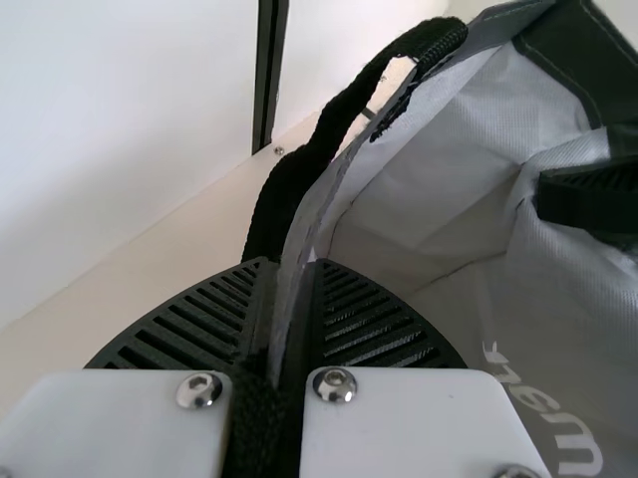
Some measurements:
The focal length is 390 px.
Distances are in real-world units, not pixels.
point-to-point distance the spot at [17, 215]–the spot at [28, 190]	0.026 m.
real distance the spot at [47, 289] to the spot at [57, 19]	0.282 m.
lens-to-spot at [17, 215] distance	0.314 m.
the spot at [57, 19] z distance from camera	0.240 m.
